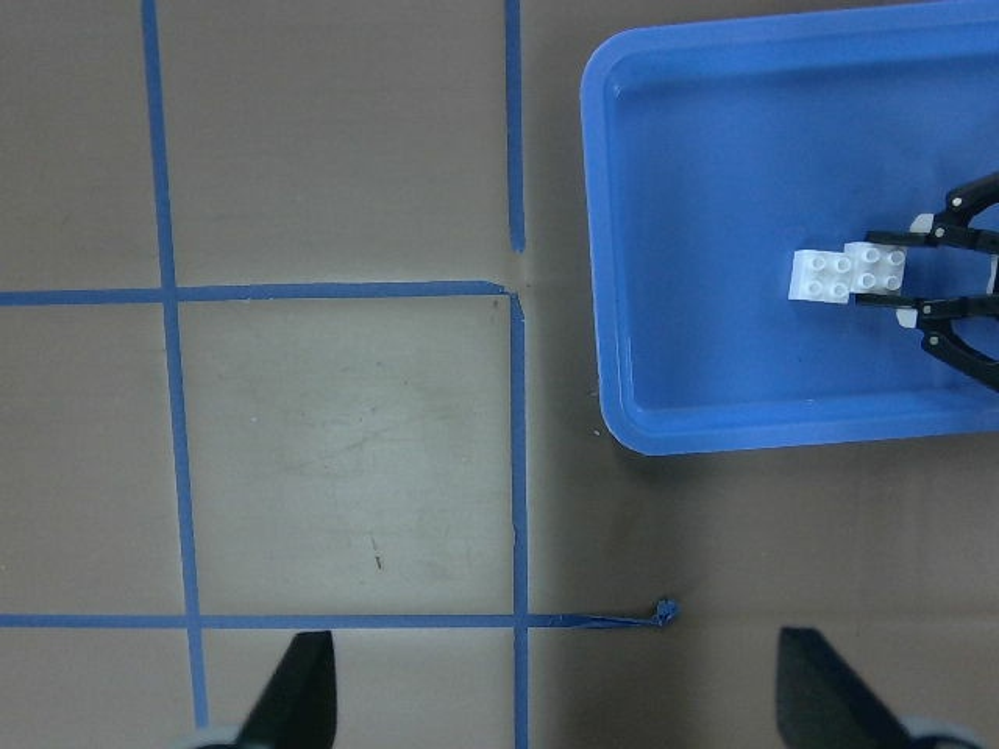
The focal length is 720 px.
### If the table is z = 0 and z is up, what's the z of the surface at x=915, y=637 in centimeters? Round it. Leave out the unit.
0

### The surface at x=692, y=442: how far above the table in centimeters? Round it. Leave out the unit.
3

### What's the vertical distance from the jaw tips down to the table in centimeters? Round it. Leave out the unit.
34

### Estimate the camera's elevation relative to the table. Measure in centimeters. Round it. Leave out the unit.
49

